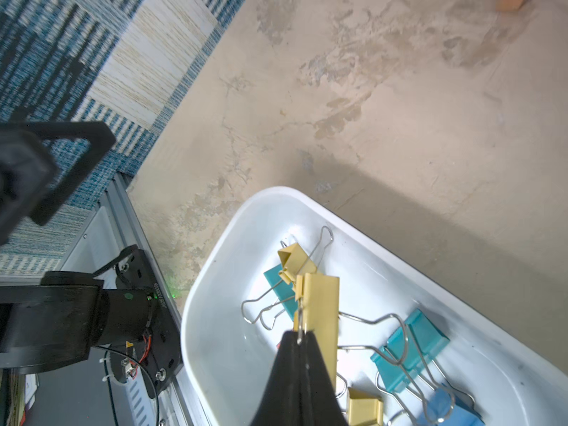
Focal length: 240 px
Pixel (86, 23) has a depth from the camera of 39.7 centimetres.
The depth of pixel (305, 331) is 9.4 centimetres.
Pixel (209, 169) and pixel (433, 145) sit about 29.9 centimetres from each other.
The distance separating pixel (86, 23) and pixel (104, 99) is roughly 10.8 centimetres.
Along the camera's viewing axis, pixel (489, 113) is 19.3 centimetres out.
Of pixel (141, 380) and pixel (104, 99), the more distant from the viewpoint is pixel (104, 99).
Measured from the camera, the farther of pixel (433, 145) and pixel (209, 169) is pixel (209, 169).
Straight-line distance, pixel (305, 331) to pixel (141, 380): 35.4 centimetres.
